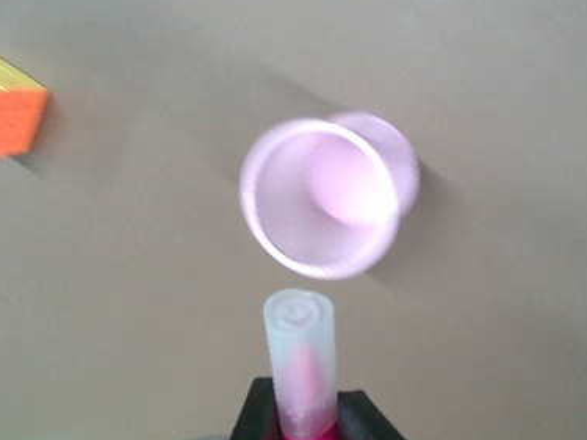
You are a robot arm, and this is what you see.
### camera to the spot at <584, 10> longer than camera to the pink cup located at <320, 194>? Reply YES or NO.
NO

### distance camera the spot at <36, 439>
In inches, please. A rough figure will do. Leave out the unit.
24

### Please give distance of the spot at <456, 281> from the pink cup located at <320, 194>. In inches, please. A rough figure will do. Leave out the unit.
5

